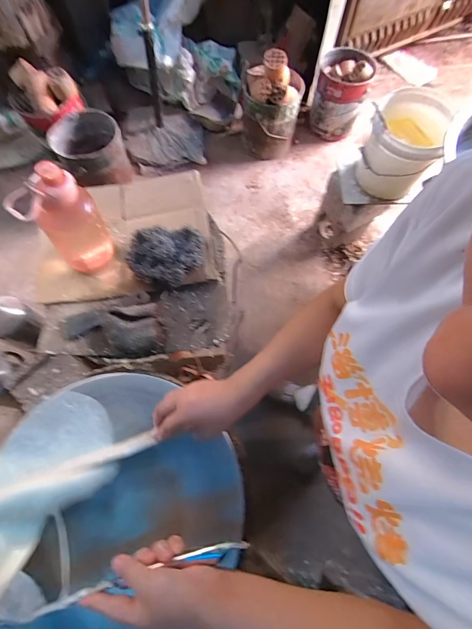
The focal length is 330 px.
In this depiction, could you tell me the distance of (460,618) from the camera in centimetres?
20.5

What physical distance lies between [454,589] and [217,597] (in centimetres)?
21.8

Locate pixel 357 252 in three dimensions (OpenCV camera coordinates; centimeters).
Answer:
(59.5, -30.1, 160.1)

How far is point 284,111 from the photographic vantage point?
5.179ft

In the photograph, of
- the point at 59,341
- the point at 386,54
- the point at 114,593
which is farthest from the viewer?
the point at 386,54

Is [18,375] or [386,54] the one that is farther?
[386,54]

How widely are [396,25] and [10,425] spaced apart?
301.9 centimetres

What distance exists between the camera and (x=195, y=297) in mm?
716

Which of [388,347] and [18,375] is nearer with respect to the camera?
[388,347]

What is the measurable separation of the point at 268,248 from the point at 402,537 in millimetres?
1458

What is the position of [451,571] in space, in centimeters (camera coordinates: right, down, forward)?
(14.1, 16.7, 21.3)

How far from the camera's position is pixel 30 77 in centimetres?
164.7

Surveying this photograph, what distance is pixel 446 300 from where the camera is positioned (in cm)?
24.1

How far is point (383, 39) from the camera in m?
2.05

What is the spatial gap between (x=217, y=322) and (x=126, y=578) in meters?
0.44

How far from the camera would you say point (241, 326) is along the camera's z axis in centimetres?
144.4

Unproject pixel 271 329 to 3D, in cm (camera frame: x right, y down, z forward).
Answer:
(15.5, 6.8, 144.6)

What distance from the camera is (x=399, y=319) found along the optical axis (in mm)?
269

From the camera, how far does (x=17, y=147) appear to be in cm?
186.5

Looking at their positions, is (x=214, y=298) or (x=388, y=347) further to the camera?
(x=214, y=298)

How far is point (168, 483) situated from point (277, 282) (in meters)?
1.21

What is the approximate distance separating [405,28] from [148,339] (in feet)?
8.73

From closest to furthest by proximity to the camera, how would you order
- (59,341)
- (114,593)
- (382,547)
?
(382,547), (114,593), (59,341)
